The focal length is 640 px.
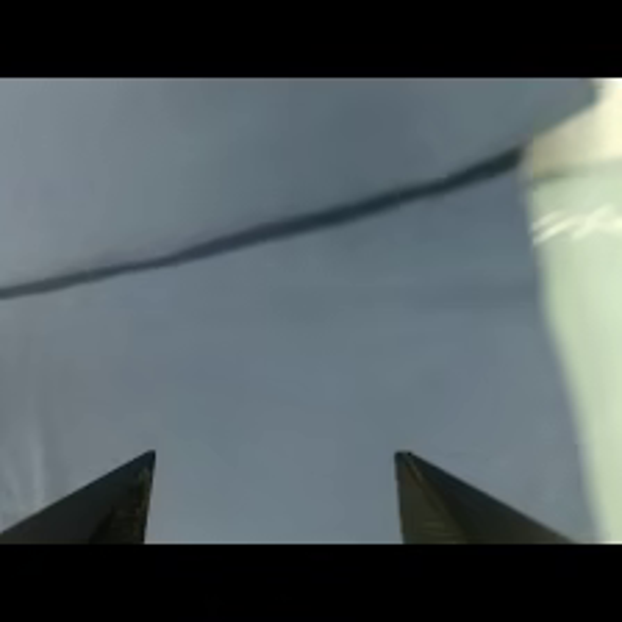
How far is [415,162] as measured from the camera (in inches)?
9.29

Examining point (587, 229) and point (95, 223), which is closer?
point (587, 229)

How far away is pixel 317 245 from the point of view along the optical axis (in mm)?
267

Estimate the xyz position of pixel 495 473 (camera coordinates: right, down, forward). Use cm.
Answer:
(9.0, 5.1, 25.5)

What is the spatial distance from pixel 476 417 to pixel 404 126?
11.5 centimetres

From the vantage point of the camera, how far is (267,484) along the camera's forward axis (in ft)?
1.06

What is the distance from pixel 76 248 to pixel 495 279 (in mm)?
222

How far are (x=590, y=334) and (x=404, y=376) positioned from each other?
7.2 cm

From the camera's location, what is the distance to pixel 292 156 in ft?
0.85

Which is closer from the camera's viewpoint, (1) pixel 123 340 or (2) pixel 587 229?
(2) pixel 587 229

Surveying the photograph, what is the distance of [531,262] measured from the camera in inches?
8.85

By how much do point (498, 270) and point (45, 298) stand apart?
0.26 meters

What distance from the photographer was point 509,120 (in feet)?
0.71

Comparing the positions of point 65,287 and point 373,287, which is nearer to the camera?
point 373,287

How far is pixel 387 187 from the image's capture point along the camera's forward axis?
24.4cm

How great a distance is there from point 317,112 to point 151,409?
0.18m

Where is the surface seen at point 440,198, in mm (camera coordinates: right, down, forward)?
(63, -54, 235)

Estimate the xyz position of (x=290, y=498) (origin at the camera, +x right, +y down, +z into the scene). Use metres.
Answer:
(0.010, 0.076, 0.318)

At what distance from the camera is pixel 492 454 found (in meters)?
0.25

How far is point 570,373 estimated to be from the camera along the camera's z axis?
22.9 centimetres

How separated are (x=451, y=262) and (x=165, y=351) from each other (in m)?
0.16
